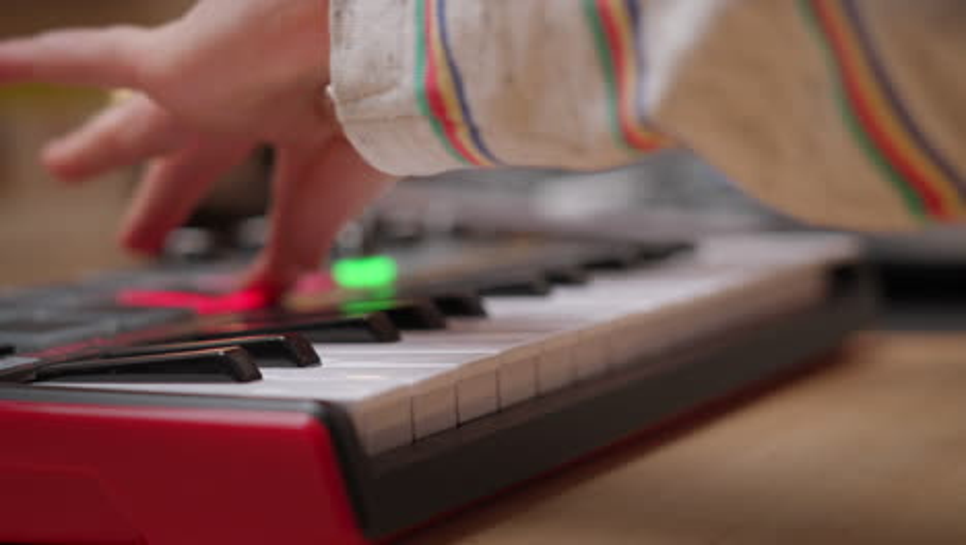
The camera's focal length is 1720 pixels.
Input: The green led light and the black piano key at x=157, y=368: which one is nearer to the camera?
Output: the black piano key
